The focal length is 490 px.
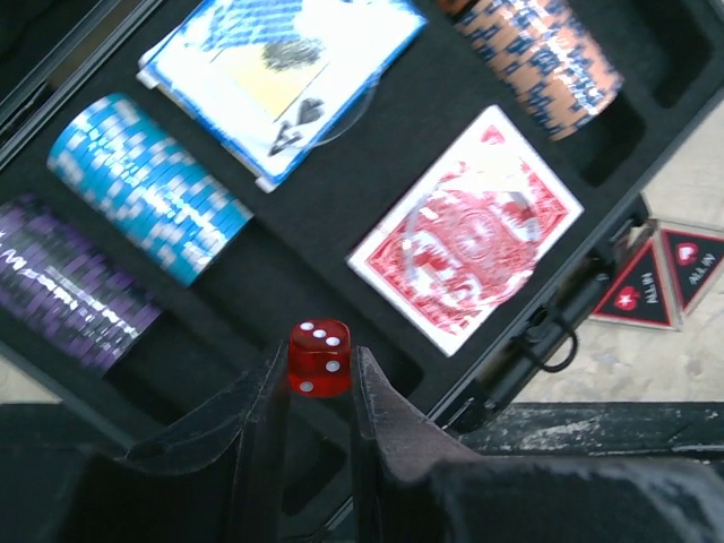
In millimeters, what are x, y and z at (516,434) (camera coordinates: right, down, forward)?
(95, 101, 305)

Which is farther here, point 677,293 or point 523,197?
point 677,293

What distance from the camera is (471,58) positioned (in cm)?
20.9

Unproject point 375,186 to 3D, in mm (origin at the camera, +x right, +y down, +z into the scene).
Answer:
(5, -36, 207)

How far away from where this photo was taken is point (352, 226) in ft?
0.68

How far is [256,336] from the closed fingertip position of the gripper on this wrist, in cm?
8.4

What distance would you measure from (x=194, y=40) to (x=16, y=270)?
0.10 metres

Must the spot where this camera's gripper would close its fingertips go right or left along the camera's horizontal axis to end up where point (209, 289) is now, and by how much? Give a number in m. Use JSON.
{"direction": "left", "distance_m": 0.056}

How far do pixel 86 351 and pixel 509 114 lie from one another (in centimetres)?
19.8

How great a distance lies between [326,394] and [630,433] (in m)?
0.30

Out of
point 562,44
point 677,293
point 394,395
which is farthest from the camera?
point 677,293

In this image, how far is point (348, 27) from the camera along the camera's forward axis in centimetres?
18.7

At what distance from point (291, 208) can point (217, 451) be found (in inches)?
5.61

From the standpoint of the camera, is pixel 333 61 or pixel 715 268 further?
pixel 715 268

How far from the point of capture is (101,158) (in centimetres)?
17.0

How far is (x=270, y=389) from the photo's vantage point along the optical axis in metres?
0.10

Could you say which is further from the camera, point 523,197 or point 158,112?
point 523,197

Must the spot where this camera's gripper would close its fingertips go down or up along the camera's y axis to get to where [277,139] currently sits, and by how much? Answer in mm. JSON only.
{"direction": "up", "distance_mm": 75}

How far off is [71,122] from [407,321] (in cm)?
15.1

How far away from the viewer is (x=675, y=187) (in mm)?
306

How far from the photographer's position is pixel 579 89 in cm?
20.5

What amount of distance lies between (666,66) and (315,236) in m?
0.21

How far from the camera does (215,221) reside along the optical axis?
0.594ft

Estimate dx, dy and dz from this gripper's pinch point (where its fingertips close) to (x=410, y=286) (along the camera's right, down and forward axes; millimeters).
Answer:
(33, -19, 62)

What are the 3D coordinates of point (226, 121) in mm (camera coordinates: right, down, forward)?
(-51, -56, 181)

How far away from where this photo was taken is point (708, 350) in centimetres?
32.9

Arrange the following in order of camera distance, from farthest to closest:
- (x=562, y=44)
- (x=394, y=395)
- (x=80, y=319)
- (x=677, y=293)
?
(x=677, y=293)
(x=562, y=44)
(x=80, y=319)
(x=394, y=395)
